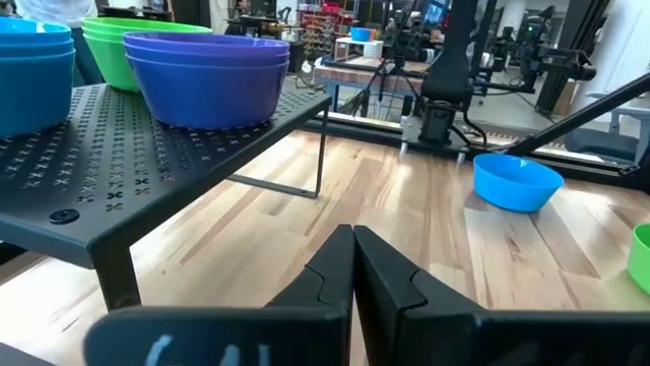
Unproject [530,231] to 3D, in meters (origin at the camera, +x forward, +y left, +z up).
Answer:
(0.422, -0.263, -0.058)

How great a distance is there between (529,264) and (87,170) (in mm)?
406

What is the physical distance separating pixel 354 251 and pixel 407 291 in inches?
0.92

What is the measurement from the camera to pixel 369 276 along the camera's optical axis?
0.265 feet

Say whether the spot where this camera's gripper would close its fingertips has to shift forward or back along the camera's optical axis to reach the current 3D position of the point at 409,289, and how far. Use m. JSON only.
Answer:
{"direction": "back", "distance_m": 0.045}

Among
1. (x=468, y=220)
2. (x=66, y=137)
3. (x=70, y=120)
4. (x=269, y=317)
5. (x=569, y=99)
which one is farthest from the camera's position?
(x=569, y=99)

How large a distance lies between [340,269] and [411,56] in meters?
1.698

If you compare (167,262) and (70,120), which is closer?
(70,120)

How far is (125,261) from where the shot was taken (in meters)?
0.141

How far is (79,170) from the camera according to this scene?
0.564ft

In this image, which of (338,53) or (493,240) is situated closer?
(493,240)

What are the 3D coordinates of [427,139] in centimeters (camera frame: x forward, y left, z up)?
(65.0, -19.7, 9.2)

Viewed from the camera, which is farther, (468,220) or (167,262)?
(468,220)

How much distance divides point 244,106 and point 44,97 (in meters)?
0.120

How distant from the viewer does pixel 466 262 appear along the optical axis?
1.156 feet

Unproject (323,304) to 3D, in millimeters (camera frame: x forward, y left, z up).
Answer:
(58, 1, -21)

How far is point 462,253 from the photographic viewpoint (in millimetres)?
367

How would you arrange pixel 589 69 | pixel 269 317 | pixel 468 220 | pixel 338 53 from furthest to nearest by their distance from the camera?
pixel 338 53 → pixel 589 69 → pixel 468 220 → pixel 269 317

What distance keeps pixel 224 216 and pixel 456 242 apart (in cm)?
27.7

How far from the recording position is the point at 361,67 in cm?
167.4

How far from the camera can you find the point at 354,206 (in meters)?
0.441

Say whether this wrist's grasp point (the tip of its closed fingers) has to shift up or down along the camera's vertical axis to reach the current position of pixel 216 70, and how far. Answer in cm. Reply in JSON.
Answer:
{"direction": "up", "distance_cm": 9.4}

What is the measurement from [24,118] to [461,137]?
2.079 ft

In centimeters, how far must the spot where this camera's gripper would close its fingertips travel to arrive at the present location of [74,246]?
10.6

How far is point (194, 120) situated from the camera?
0.775 feet

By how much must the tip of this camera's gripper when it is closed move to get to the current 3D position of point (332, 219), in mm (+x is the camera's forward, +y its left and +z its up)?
(300, 3, -22)

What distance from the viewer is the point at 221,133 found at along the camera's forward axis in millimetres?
241
